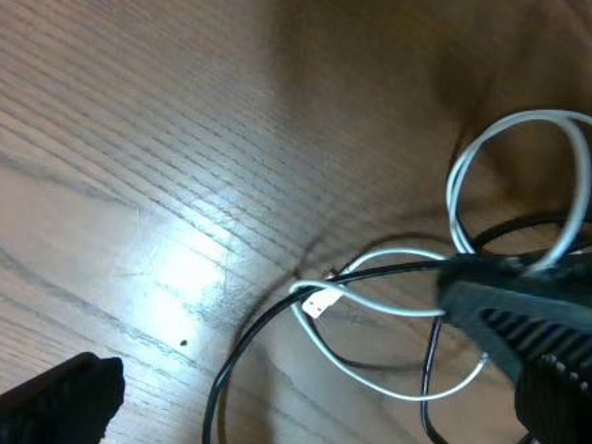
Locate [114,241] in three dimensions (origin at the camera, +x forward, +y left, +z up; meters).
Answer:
(0.239, 0.096, -0.010)

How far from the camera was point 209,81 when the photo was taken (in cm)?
21.5

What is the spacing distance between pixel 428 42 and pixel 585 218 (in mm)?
131

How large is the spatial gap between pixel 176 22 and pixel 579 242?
0.765ft

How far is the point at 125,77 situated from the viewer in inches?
8.46

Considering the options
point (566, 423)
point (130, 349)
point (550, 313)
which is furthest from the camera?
point (130, 349)

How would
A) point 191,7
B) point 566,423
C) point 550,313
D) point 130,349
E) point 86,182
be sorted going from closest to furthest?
1. point 566,423
2. point 550,313
3. point 191,7
4. point 86,182
5. point 130,349

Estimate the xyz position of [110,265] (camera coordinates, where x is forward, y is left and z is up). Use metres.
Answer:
(0.244, 0.100, -0.024)

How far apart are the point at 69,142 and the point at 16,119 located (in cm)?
2.6

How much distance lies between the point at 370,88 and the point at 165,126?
10.2cm

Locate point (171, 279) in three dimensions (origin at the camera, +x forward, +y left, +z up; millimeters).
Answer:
(246, 68, -32)

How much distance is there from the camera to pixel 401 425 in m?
0.274

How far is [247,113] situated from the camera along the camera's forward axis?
0.219m

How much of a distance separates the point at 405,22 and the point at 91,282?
211mm

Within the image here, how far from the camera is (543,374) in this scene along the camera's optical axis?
0.089 metres

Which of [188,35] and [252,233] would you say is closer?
[188,35]

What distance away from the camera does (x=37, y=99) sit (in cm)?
21.8

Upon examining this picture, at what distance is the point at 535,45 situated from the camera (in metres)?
0.207

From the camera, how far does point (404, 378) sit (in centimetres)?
26.3

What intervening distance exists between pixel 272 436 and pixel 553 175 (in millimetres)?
226

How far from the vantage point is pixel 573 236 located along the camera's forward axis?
22.5cm

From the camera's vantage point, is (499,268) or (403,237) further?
(403,237)
